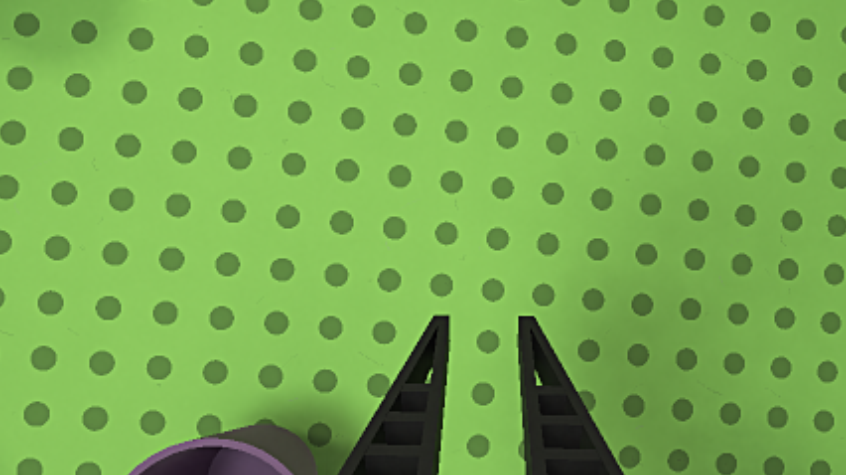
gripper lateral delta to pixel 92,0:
left: 20.5 cm
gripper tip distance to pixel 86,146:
26.6 cm
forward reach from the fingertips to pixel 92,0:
21.0 cm
